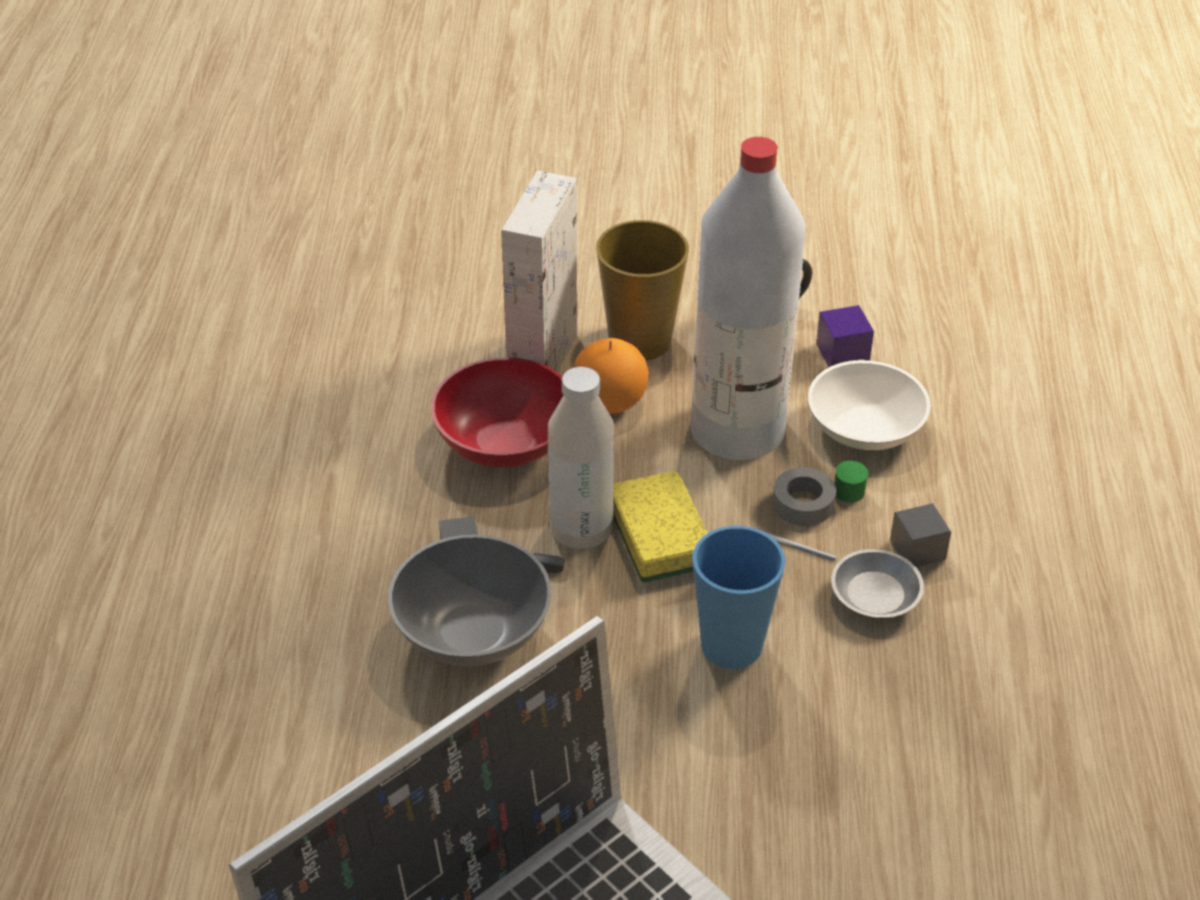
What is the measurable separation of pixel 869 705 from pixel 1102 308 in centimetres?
57.9

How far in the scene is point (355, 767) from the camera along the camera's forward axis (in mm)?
1431

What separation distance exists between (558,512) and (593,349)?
0.189 metres

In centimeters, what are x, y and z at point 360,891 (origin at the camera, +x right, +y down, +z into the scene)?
(-15.9, 29.4, 122.7)

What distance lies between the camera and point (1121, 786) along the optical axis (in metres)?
1.421

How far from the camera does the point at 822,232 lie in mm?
1932

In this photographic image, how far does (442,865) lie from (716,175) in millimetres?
965

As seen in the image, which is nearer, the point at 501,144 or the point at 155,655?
the point at 155,655

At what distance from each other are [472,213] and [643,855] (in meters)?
0.827

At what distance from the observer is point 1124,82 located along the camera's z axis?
84.45 inches

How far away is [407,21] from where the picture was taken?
2.236 meters

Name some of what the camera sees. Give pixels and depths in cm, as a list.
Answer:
- bottle (581, 463): 153.0 cm
- block (920, 535): 156.3 cm

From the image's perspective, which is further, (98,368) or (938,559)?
(98,368)

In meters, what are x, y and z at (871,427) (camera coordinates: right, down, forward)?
(0.252, -0.021, 1.709)

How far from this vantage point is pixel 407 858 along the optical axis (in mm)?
1246

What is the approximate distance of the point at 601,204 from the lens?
1.966m

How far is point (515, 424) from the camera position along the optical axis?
5.609 feet

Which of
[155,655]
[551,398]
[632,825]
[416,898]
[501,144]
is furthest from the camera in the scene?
[501,144]
